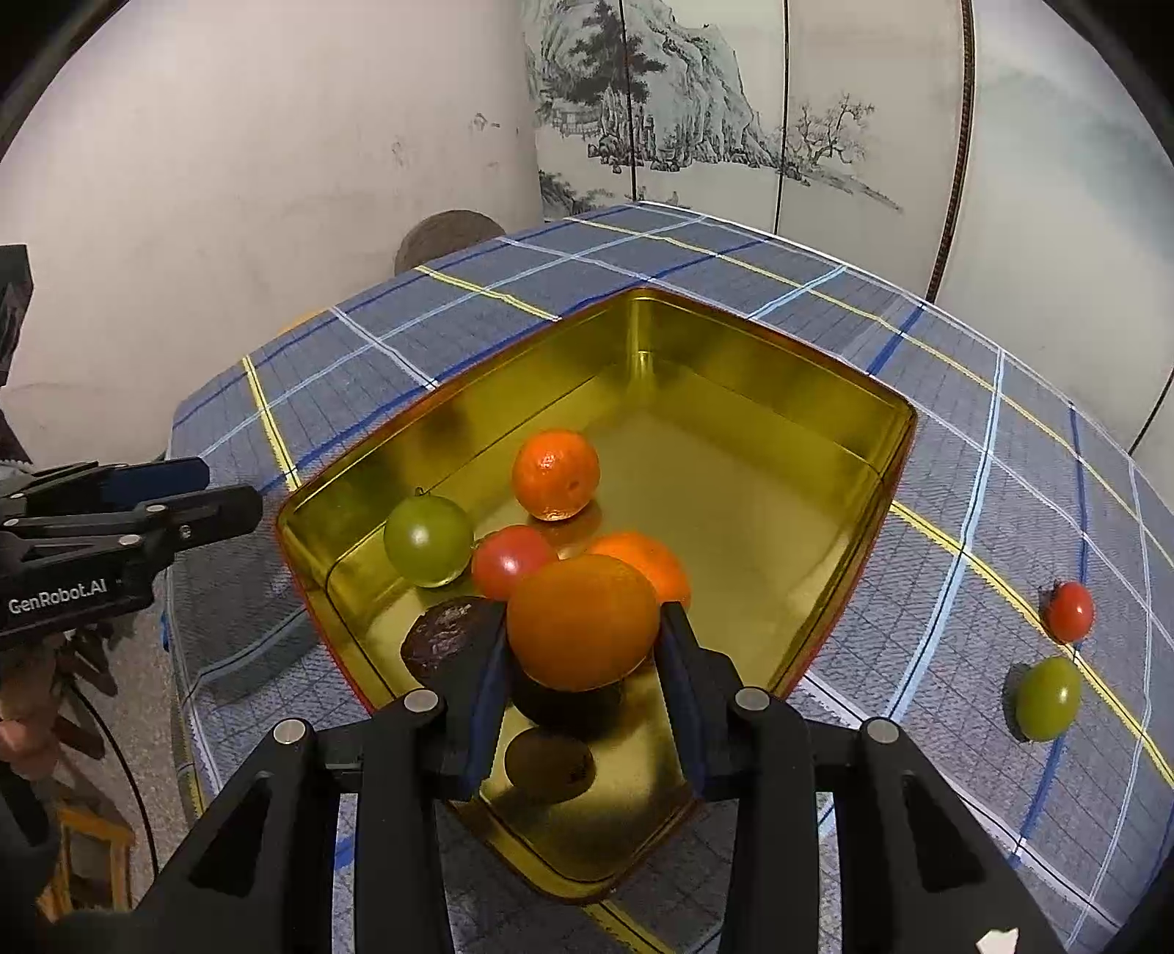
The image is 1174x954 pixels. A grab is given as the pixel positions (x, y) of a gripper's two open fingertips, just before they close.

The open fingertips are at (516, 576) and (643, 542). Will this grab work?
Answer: No

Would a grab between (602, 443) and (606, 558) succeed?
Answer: No

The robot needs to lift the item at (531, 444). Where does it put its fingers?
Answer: [[481, 500], [641, 492]]

